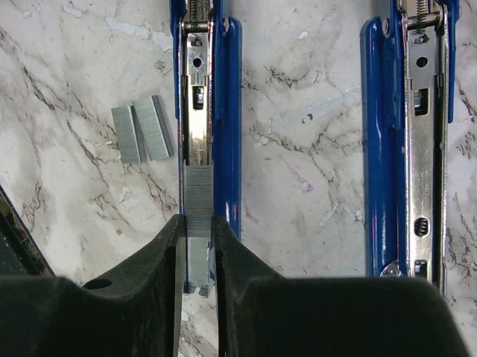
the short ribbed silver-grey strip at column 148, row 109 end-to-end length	3.4 cm
